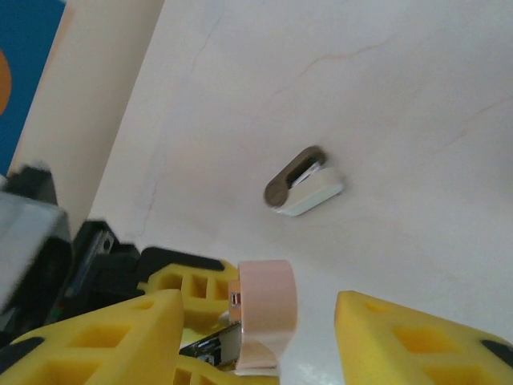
**Looking at the white stapler, how wide is it?**
About 4 centimeters

**What is the maximum extent of the white stapler?**
About 6 centimeters

**Estimate the distance between the camera and the white stapler.**
About 26 centimeters

